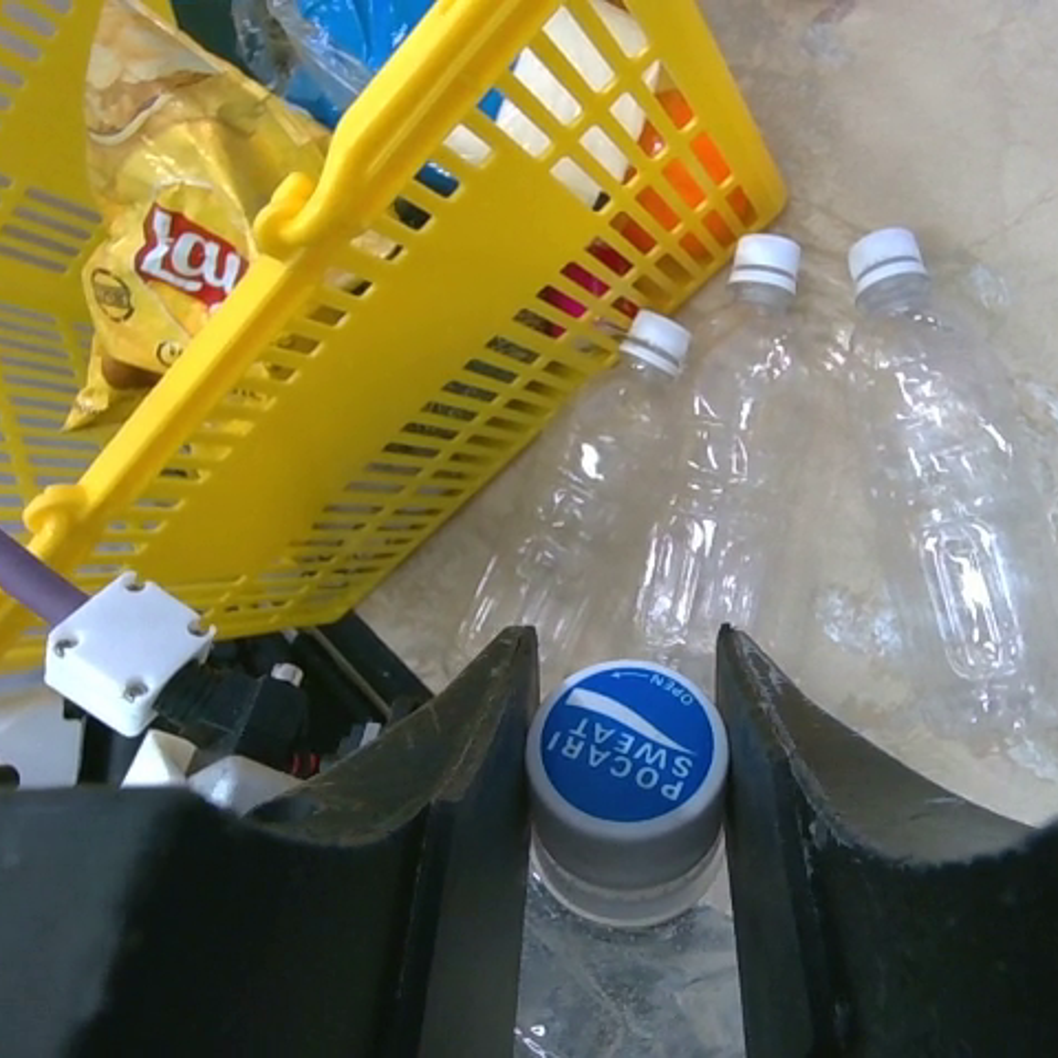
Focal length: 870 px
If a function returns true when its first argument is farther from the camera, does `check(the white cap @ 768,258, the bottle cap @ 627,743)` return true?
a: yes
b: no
a
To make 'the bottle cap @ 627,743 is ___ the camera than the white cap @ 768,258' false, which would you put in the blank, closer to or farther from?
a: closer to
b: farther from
b
